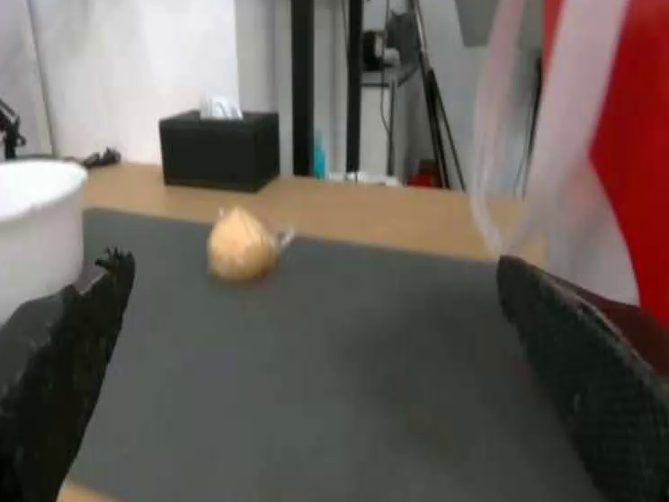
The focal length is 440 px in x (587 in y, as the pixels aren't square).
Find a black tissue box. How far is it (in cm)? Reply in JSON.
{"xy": [213, 153], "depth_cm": 81.2}
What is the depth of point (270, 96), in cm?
104.1
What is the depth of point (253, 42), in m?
0.94
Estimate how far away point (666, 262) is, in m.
0.18
